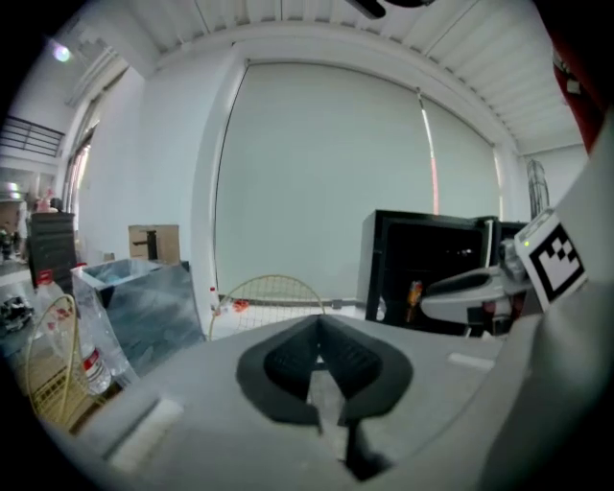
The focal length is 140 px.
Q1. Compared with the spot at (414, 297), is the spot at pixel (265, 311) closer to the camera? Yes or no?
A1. No

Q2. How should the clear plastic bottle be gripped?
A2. Gently, so it doesn't crush.

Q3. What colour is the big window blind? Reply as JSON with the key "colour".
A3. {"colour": "pale grey-green"}

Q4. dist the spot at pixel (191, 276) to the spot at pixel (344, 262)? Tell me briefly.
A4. About 951 millimeters.

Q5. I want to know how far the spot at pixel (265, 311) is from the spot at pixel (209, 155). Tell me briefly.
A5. Approximately 1119 millimeters.

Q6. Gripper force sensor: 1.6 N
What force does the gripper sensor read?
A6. 1.6 N

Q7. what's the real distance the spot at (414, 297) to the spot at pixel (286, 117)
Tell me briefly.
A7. Somewhere around 1327 millimeters.

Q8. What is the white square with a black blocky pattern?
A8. It is a fiducial marker, used for visual tracking.

